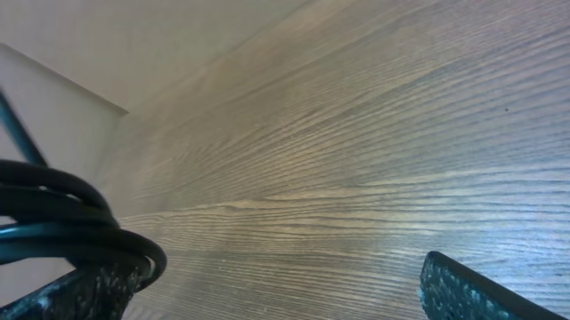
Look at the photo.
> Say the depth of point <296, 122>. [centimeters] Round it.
41 centimeters.
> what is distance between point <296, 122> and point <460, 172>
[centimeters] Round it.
22 centimeters.
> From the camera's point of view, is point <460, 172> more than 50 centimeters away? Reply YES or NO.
NO.
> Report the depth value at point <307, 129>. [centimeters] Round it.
39 centimeters.
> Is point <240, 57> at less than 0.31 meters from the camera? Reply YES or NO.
NO.
